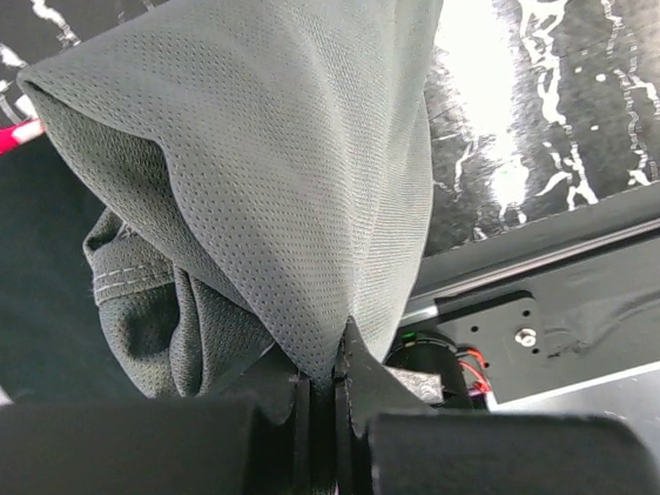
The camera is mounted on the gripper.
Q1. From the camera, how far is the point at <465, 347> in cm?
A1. 37.0 cm

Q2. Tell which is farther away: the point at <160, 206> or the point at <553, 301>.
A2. The point at <553, 301>

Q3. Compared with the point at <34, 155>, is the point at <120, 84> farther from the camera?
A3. No

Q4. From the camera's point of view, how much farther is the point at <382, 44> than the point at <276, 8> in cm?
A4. 4.4 cm

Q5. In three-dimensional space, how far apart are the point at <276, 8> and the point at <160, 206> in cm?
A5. 7.2 cm

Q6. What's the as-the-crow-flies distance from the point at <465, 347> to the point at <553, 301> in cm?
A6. 7.6 cm

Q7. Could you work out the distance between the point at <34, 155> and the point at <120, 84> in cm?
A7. 20.7 cm

